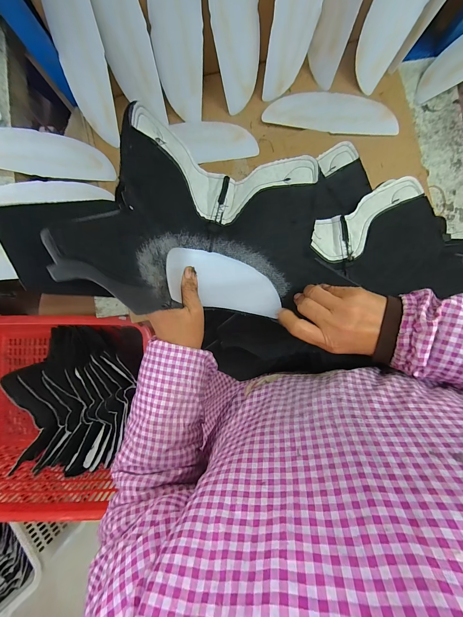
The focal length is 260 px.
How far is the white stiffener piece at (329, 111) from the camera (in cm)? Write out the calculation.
Opposite edges: (264, 110), (399, 125)
Real size ≈ 22.4 cm
Size in the image = sqrt((399 - 264)^2 + (125 - 110)^2) = 136 px
Depth = focal length * real size / size in the image = 260 * 22.4 / 136 = 42.8 cm
